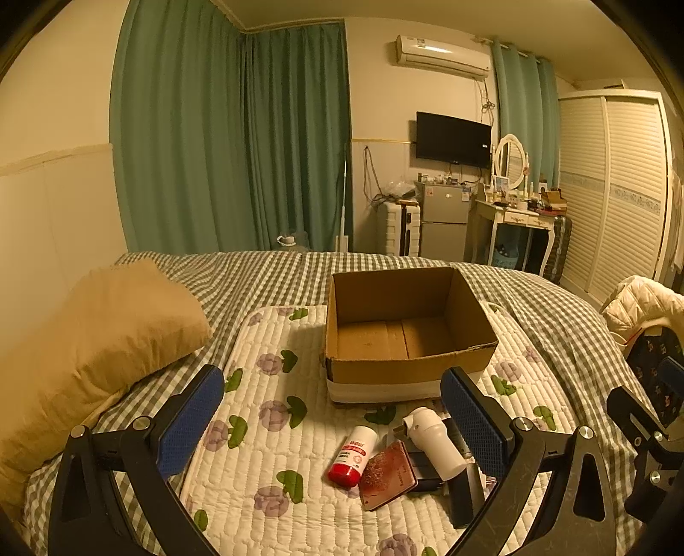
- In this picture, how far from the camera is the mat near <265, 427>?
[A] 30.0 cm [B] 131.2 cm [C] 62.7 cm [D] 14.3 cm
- A
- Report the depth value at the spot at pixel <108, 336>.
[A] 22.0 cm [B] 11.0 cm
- A
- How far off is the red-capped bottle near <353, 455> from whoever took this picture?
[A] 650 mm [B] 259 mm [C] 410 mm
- B
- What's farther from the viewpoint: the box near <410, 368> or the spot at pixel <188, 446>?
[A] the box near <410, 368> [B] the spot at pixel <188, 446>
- A
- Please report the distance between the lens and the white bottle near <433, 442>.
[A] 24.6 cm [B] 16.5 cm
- A
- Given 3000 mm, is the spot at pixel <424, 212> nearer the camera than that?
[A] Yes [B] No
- A
